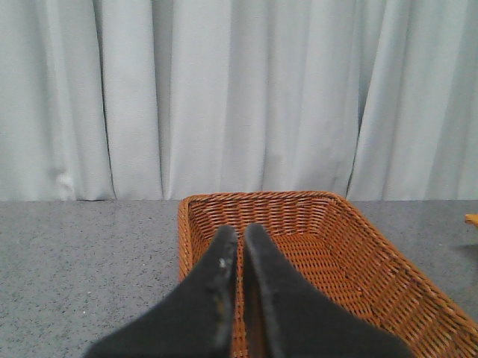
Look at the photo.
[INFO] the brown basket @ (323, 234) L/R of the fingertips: right
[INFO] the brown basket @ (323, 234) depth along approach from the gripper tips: 36 cm
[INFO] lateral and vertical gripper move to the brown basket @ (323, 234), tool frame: 13 cm to the right / 21 cm down
